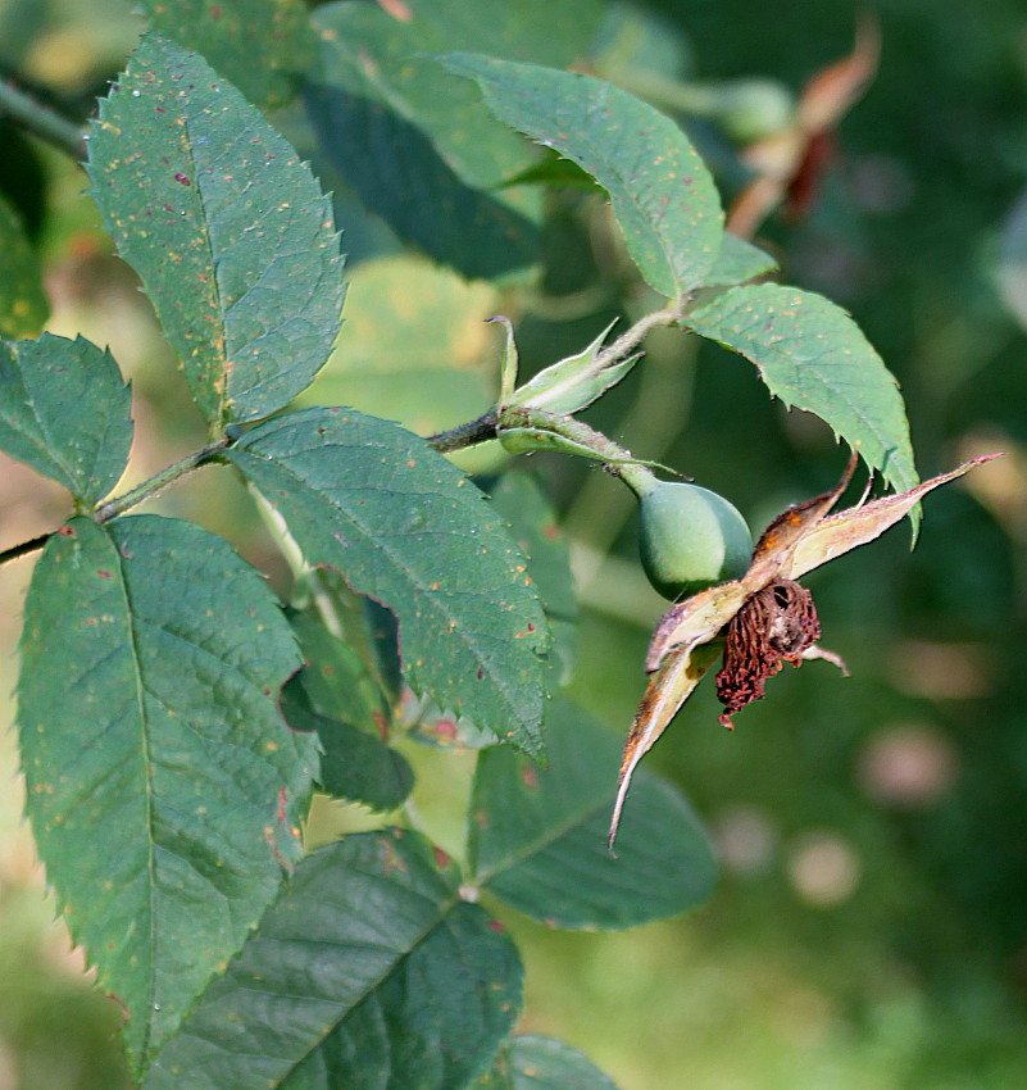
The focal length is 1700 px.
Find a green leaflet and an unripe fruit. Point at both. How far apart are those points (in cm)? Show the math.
Green leaflet: pixel (157, 754), depth ~ 14.8 cm
Unripe fruit: pixel (690, 539), depth ~ 16.1 cm
Gap across the image ~ 5.1 cm
Depth gap = 16.1 - 14.8 = 1.3 cm
Distance = sqrt(gap across the image**2 + depth gap**2) = sqrt(5.1**2 + 1.3**2) = 5.3 cm
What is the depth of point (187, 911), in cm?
14.6
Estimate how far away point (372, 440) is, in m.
0.157
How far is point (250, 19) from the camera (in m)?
0.199
